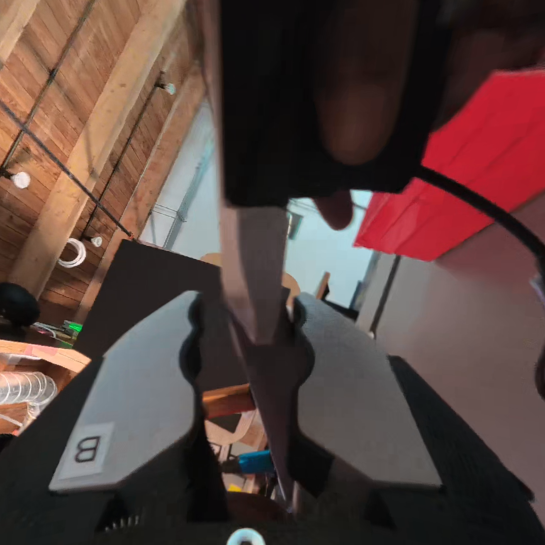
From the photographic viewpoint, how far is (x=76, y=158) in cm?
342.4

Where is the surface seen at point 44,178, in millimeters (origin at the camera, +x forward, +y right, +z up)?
(3184, -2172, 847)

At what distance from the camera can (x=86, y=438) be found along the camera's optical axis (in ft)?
0.218

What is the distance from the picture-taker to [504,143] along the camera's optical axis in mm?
249

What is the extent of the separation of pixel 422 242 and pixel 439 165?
0.146 metres

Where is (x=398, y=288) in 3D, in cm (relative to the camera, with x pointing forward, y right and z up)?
(57.4, 20.7, -3.5)

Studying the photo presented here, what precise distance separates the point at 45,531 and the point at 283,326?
0.288ft

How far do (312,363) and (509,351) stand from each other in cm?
21.1

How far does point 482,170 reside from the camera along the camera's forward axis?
27.8 cm

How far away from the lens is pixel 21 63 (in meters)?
2.741

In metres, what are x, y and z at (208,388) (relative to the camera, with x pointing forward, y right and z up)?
(0.595, -0.122, -0.224)

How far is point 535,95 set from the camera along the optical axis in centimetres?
21.3

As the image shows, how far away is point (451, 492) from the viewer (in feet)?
0.193

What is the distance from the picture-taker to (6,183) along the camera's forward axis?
2802 millimetres

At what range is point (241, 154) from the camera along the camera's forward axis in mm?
67

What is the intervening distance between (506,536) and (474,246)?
0.362m
